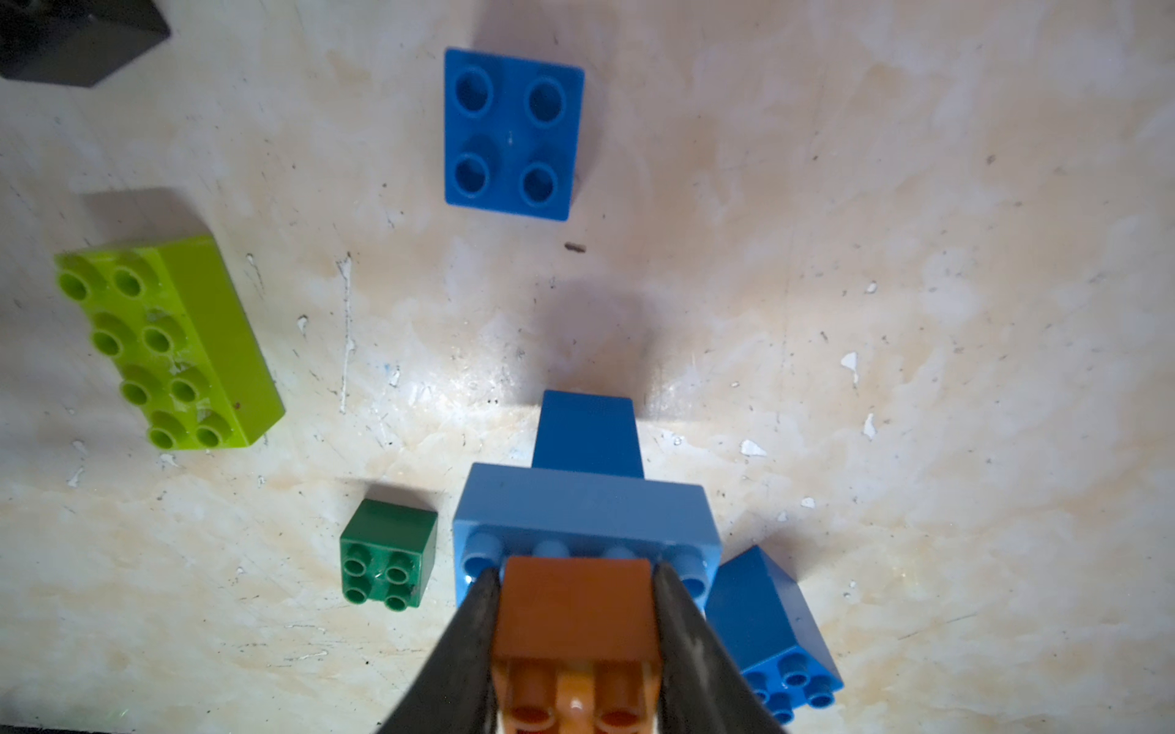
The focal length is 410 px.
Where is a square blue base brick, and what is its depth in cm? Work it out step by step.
Pixel: (511, 100)
Edge pixels: (445, 127), (577, 143)
Size in pixels = sqrt((577 - 445)^2 + (143 - 127)^2) = 133 px
Physical size: about 3.1 cm
Distance = focal length * physical size / size in pixels = 410 * 3.1 / 133 = 9.6 cm
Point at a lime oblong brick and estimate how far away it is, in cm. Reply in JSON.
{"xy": [156, 299], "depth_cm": 11.8}
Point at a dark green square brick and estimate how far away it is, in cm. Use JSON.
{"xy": [389, 536], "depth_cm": 16.0}
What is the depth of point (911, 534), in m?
0.169
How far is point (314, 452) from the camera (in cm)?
16.4
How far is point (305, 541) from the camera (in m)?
0.185
